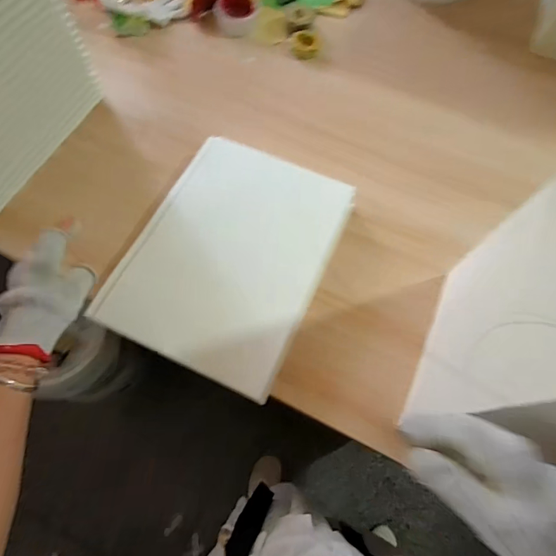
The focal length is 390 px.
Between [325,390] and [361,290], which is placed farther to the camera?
[361,290]

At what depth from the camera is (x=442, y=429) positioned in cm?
29.0

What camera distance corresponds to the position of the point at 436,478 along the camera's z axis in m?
0.283

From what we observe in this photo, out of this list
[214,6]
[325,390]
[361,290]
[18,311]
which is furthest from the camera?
[214,6]

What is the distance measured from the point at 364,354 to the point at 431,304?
141mm

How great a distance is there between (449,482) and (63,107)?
2.645 feet

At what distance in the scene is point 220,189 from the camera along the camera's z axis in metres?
0.612

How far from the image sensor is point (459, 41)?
0.899 meters

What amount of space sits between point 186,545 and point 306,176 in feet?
3.697

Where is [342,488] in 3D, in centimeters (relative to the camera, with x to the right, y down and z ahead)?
(20.0, 63.9, 121.5)

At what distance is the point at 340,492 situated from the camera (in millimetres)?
1213

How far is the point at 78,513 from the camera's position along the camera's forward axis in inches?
45.73

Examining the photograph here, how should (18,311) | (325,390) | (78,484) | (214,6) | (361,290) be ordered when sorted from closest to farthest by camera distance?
1. (18,311)
2. (325,390)
3. (361,290)
4. (214,6)
5. (78,484)

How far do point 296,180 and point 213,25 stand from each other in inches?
20.10

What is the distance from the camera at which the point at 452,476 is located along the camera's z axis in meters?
0.280

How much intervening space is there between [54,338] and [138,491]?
1.007 m

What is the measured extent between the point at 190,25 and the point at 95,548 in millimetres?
1421

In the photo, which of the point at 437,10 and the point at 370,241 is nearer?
the point at 370,241

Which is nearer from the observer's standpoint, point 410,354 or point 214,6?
point 410,354

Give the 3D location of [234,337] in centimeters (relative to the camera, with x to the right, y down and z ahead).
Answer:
(-6.3, 8.6, 57.5)

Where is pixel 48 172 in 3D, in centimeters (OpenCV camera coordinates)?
(-41.8, -19.4, 69.5)

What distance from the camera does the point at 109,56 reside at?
2.661 feet

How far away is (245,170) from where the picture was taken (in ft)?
2.012
